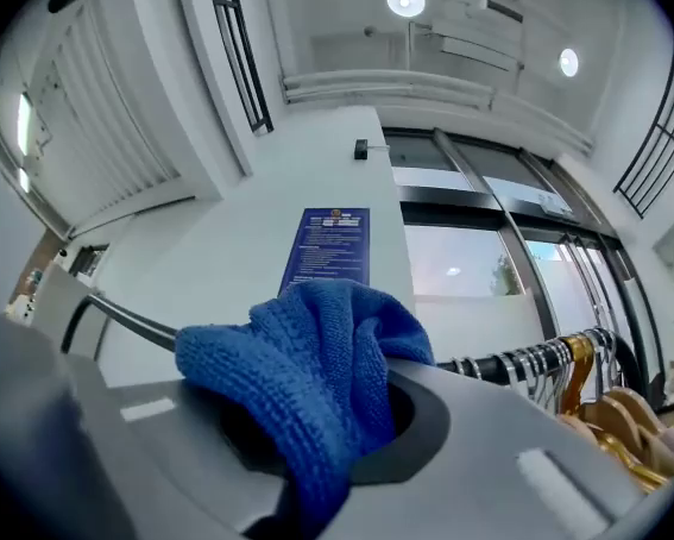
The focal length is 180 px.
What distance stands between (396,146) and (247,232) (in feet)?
7.533

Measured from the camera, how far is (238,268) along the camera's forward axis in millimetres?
674

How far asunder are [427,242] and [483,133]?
2.659 metres

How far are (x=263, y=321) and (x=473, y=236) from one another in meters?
1.460

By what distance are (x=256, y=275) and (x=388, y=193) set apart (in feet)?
2.267

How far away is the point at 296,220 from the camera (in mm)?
765

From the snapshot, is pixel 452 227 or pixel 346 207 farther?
pixel 452 227

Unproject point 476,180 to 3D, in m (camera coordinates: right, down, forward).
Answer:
(1.292, -0.830, 1.300)

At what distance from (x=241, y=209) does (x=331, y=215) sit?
1.699 ft

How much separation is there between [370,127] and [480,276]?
1535mm

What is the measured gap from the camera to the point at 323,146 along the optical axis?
1.192 m

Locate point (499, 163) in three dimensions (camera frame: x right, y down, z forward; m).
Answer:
(2.273, -1.477, 1.731)

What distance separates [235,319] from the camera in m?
0.560

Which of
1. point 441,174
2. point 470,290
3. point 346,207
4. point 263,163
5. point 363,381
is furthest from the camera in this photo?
point 441,174

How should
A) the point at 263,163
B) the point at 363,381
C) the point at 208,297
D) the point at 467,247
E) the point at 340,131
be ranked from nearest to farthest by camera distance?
the point at 363,381
the point at 208,297
the point at 467,247
the point at 263,163
the point at 340,131

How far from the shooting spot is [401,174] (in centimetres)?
159.9

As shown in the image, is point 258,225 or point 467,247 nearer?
point 258,225

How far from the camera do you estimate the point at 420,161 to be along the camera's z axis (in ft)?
5.928

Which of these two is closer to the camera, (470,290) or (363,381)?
(363,381)

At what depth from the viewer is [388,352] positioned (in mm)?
91

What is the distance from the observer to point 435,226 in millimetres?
1159

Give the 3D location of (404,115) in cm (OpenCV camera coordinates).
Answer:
(96.3, -221.5, 199.0)

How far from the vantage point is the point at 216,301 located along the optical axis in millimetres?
607
